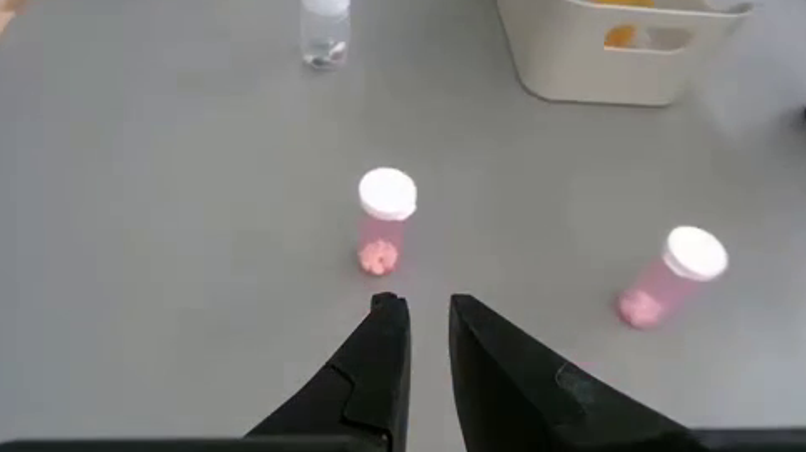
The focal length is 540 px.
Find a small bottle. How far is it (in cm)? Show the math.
Position in the image: (693, 262)
Edge pixels: (653, 262), (688, 298)
Size in pixels = sqrt((688 - 653)**2 + (298 - 262)**2) = 50 px
True size ~ 2.4 cm
Distance from the camera = focal length * true size / size in pixels = 540 * 2.4 / 50 = 25.9 cm
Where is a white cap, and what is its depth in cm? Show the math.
Position in the image: (387, 187)
Edge pixels: (359, 194), (416, 194)
Size in pixels = 416 - 359 = 57 px
True size ~ 2.6 cm
Distance from the camera = focal length * true size / size in pixels = 540 * 2.6 / 57 = 24.6 cm
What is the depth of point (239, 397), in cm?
24.3
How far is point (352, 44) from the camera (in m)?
0.407
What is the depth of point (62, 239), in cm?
28.4
